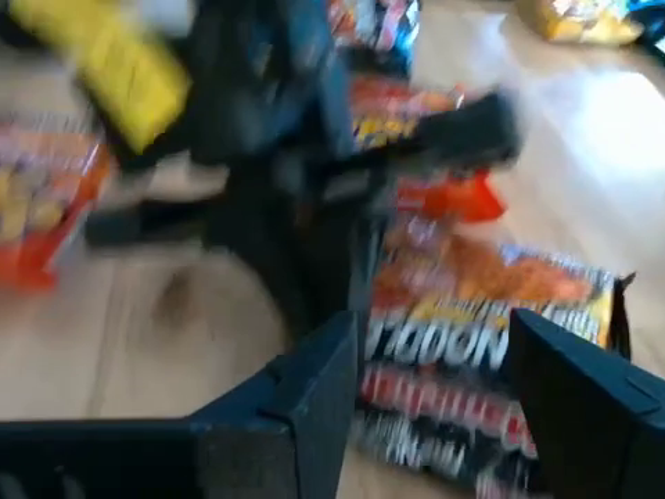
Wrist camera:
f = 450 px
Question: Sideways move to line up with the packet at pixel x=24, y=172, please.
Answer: Looks like 201 millimetres left.

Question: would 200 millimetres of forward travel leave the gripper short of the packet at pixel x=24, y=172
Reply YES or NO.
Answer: NO

